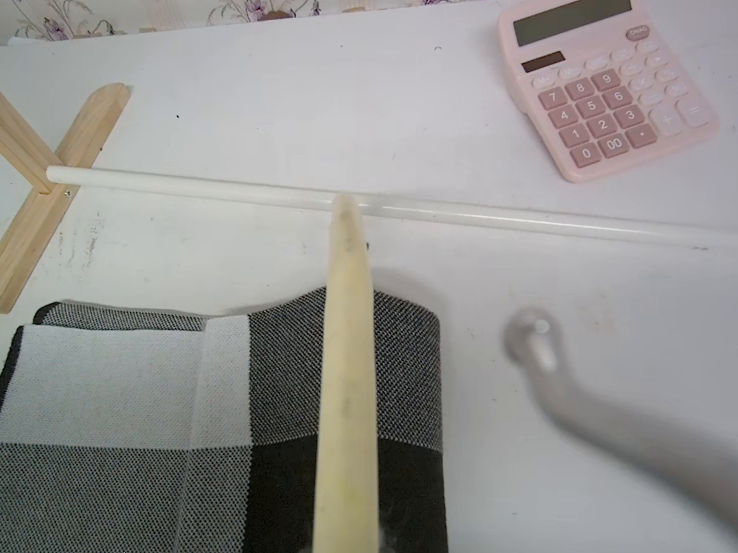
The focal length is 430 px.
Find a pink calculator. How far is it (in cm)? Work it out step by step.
Location: (606, 93)
Edge pixels: (530, 118), (663, 42)
Size in pixels = sqrt((663 - 530)^2 + (118 - 42)^2) = 153 px
True size ≈ 12.1 cm
Distance = focal length * true size / size in pixels = 430 * 12.1 / 153 = 34.0 cm
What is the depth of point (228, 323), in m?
0.296
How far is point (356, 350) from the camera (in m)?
0.099
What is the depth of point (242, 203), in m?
0.341
